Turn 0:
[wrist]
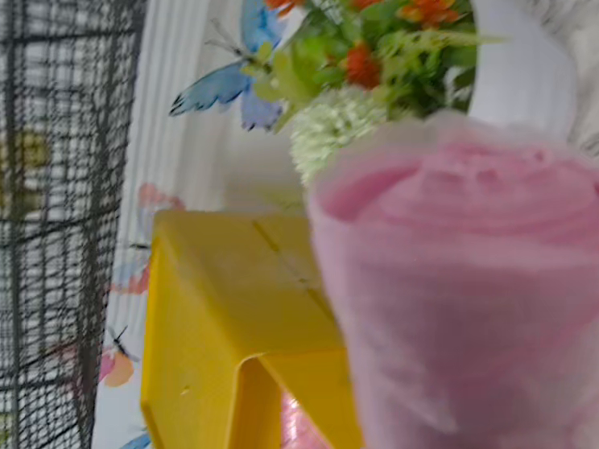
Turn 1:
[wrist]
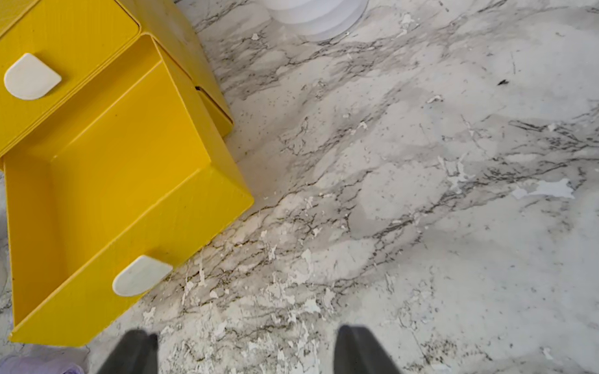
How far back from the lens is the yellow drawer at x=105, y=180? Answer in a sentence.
The distance from the camera to the yellow drawer at x=105, y=180 comes out to 15.2 inches.
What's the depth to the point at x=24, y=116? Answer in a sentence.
The point at x=24, y=116 appears at a camera distance of 13.4 inches.
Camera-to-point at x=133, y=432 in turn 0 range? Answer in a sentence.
The camera depth at the point at x=133, y=432 in turn 0 is 32.6 inches.
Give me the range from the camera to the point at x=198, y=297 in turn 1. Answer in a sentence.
The distance from the camera to the point at x=198, y=297 in turn 1 is 15.8 inches.
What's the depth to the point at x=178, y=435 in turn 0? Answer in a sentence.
The depth of the point at x=178, y=435 in turn 0 is 17.4 inches.
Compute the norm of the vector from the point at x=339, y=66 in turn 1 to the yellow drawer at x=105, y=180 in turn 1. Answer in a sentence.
Taking depth into account, the point at x=339, y=66 in turn 1 and the yellow drawer at x=105, y=180 in turn 1 are 9.8 inches apart.
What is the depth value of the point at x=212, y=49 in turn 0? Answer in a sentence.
As far as I can tell, the point at x=212, y=49 in turn 0 is 19.5 inches from the camera.
